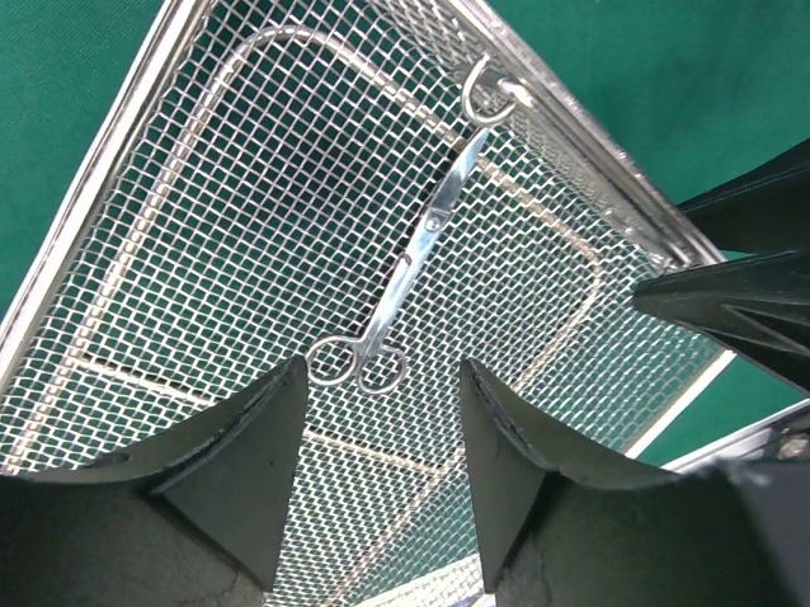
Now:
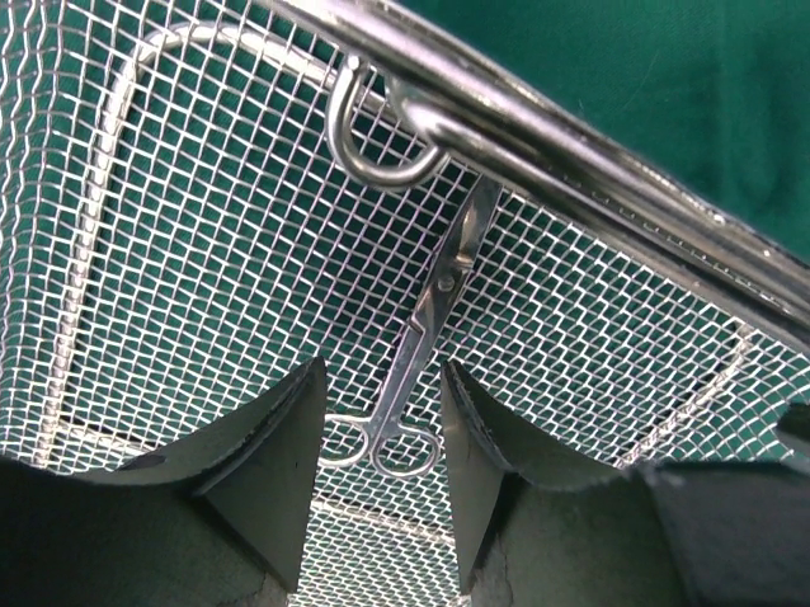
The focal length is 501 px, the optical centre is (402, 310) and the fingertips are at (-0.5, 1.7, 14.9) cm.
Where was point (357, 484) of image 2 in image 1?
[337, 406]
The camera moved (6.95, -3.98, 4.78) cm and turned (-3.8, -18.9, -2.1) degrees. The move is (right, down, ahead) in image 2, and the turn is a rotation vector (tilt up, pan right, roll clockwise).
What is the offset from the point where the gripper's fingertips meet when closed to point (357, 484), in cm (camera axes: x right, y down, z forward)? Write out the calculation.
Match in image 1: (337, 406)
Lens distortion: small
Without the rotation = (337, 406) rotated by (3.8, 18.9, 2.1) degrees = (501, 373)
Disparity in x = 501 - 357 = 144 px
Pixels from centre = 501 - 402 = 99 px
Depth = (focal length * move right - pixels from centre * move ahead) / disparity = (501 * 6.95 - 99 * 4.78) / 144 = (3481.95 - 473.22) / 144 = 3008.73 / 144 = 20.9 cm
Right of the camera = (x - centre x) * depth / focal length = (357 - 402) * 20.9 / 501 = -1.9 cm
Down from the camera = (y - centre y) * depth / focal length = (484 - 310) * 20.9 / 501 = 7.3 cm
From the fingertips = (right, down, depth) - fingertips = (-1.9, 7.3, 20.9) - (-0.5, 1.7, 14.9) = (-1.4, 5.6, 6.0) cm
Is that point where the fingertips would close? no
